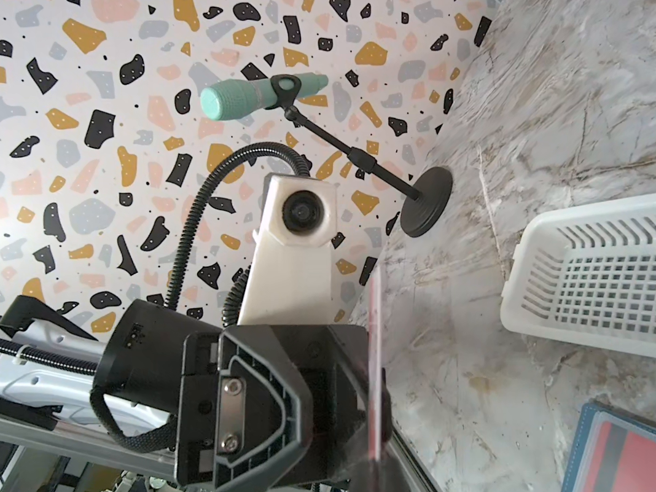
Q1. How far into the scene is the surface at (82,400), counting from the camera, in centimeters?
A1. 35.9

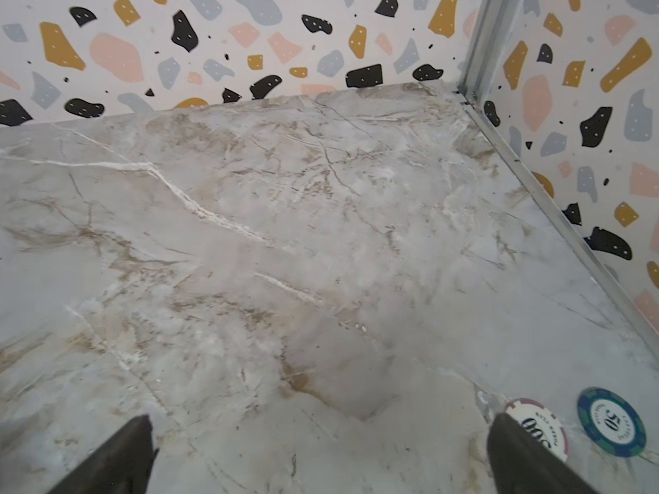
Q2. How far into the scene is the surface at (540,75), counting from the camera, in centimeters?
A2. 43.0

